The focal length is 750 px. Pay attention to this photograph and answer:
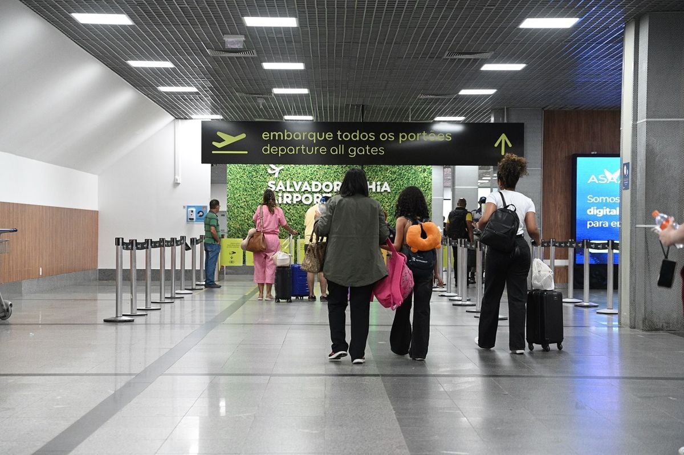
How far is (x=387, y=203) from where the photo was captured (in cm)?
2022

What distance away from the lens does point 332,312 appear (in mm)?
6270

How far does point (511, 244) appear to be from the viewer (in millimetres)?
6523

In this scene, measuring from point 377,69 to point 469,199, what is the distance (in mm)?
10252

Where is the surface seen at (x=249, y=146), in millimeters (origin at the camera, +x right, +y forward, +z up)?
(-1516, 12312, 1320)

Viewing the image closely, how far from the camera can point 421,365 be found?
20.4ft

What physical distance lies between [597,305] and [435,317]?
3.02m

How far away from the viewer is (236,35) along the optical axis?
941cm

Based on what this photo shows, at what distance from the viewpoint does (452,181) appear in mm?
20734

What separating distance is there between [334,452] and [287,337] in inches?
163

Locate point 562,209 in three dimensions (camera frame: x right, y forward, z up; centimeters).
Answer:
(436, 1488, 36)

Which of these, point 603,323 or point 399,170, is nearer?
point 603,323

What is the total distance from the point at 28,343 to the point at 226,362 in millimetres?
2377

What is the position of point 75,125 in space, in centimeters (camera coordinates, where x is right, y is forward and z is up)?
(-473, 1336, 182)

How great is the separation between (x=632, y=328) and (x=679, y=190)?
169cm

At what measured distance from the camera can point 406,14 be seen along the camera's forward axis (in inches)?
333

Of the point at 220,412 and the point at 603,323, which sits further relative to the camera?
the point at 603,323

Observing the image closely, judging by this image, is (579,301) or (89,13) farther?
(579,301)

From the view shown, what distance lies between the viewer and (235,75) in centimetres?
1180

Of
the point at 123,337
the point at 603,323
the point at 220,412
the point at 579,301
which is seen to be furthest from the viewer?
the point at 579,301

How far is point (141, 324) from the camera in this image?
893cm

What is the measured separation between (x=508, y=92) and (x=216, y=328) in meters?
7.29

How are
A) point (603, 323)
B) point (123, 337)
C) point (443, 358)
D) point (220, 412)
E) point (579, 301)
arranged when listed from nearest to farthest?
point (220, 412), point (443, 358), point (123, 337), point (603, 323), point (579, 301)
